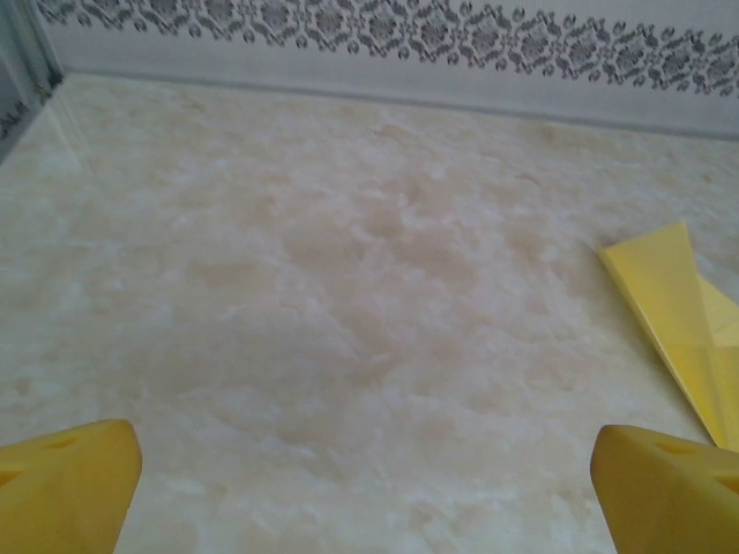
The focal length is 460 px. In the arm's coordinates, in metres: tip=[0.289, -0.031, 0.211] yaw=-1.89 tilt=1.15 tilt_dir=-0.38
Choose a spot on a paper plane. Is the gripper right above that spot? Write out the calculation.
Paper plane: at (681, 322)
Spot straight below the gripper: below the image
Error right in the image ≈ 0.268 m
Error up in the image ≈ 0.165 m
Image right, in the arm's axes = (cos(yaw), sin(yaw)) = (cos(-1.89), sin(-1.89)) = (-0.314, -0.949)
Image up, in the arm's axes = (-sin(yaw), cos(yaw)) = (0.949, -0.314)
Move = error right * image right + error up * image up = 0.268 * (-0.314, -0.949) + 0.165 * (0.949, -0.314) = (0.072, -0.306) m
New position = tip + move = (0.289, -0.031) + (0.072, -0.306) = (0.361, -0.337) m
Length of the move = sqrt(0.072^2 + (-0.306)^2) = 0.314 m
Lined up (within 0.02 m)? 0.314 >= 0.02, so no
